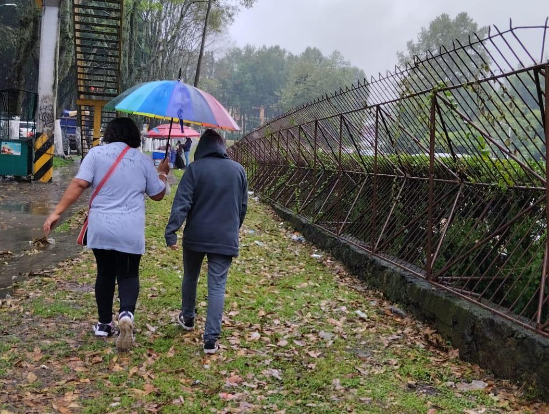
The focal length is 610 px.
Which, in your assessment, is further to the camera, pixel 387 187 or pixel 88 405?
pixel 387 187

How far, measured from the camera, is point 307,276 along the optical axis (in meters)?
7.55

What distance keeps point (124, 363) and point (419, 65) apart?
160 inches

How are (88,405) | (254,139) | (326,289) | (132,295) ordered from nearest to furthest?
(88,405)
(132,295)
(326,289)
(254,139)

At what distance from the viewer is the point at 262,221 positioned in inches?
490

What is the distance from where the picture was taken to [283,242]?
1013 centimetres

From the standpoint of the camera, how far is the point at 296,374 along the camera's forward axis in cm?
441

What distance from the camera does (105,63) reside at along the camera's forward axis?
2027 centimetres

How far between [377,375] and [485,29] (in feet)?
9.50

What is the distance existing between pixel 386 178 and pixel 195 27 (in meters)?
38.8

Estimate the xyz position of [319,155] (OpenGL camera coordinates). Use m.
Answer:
(0.84, 0.96, -11.43)

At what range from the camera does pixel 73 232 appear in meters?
9.37

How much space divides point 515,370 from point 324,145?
7253 mm

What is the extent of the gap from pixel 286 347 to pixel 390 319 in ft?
4.50

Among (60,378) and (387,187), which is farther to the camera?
(387,187)

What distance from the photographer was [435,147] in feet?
20.9

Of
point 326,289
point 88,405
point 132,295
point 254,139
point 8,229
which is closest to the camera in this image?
point 88,405

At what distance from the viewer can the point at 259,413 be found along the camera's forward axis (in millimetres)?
3740

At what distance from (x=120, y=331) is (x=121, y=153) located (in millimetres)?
1303

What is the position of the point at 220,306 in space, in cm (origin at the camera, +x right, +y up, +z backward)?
(-41, -76, -468)

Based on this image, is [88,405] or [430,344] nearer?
[88,405]

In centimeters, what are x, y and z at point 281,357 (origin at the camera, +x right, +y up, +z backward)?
(5, -115, -473)

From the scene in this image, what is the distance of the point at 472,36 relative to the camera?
4993mm
